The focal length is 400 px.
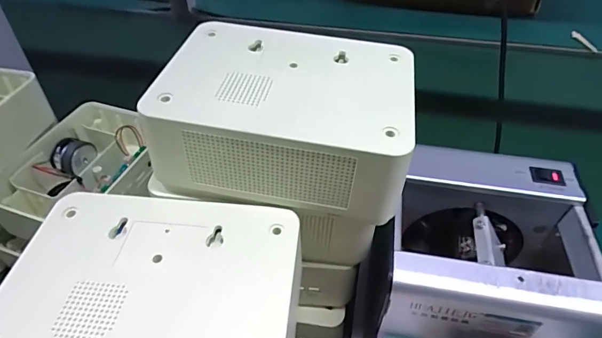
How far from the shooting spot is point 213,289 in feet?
0.670

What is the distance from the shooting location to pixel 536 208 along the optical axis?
280 mm

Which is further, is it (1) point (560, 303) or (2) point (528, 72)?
(2) point (528, 72)

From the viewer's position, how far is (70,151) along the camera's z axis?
0.383 metres

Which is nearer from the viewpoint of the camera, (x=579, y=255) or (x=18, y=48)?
(x=579, y=255)

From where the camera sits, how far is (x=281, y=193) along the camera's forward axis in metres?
0.220

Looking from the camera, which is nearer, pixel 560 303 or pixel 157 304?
pixel 157 304

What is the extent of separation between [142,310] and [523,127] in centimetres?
66.6

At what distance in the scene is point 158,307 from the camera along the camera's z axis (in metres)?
0.189

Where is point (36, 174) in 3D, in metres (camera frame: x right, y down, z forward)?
(-0.239, 0.005, 0.365)

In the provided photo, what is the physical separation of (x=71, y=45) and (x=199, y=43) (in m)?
0.364

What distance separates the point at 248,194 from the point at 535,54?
709 millimetres

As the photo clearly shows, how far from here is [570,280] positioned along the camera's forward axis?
220 mm

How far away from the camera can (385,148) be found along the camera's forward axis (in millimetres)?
191

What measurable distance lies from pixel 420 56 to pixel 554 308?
21.79 inches

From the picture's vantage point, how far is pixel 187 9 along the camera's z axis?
30.82 inches

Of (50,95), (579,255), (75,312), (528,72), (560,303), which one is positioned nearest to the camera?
(75,312)

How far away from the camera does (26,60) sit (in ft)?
1.403

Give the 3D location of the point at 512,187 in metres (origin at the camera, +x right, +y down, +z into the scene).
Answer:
(0.146, 0.013, 0.279)

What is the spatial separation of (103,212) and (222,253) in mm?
70

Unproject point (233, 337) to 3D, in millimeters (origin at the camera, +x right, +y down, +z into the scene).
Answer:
(-34, 84, 202)

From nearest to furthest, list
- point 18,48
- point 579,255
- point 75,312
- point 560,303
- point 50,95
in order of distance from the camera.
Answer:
point 75,312 < point 560,303 < point 579,255 < point 18,48 < point 50,95

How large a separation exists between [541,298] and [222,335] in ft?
0.553
